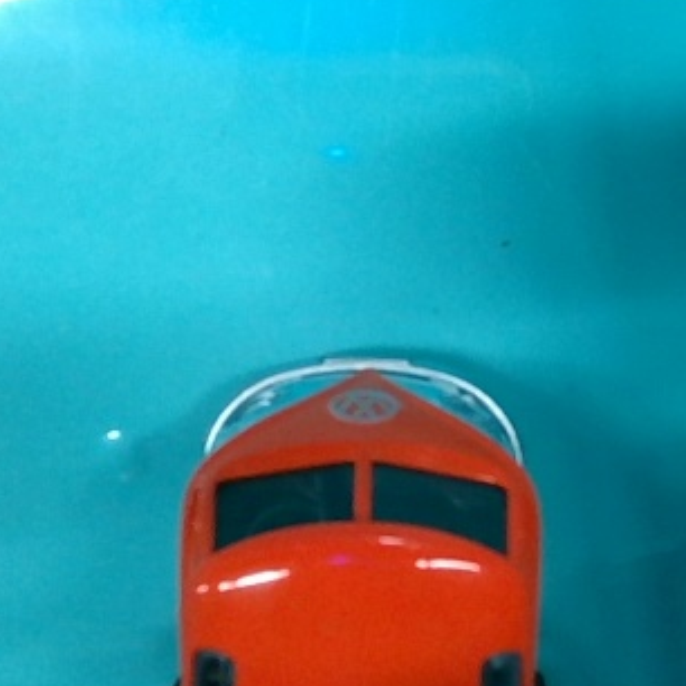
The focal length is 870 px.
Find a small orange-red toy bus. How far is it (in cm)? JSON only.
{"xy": [364, 521], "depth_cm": 10.8}
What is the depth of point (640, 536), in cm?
17.3
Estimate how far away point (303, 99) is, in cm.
14.4
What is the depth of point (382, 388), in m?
0.142
